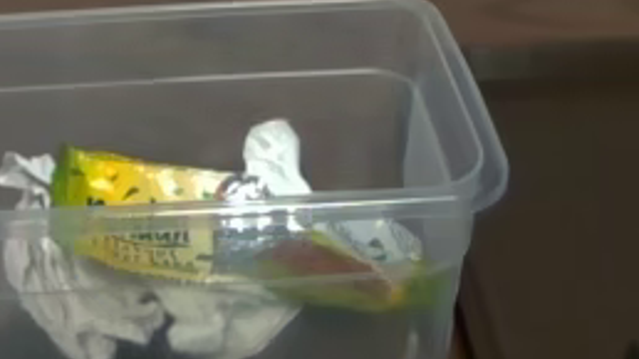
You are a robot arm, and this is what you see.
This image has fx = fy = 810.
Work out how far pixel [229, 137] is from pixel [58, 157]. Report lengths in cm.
8.5 centimeters

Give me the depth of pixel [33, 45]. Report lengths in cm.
32.5 centimeters

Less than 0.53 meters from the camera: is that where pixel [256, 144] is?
yes

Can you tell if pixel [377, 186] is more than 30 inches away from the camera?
no

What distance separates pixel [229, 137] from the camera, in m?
0.357 meters

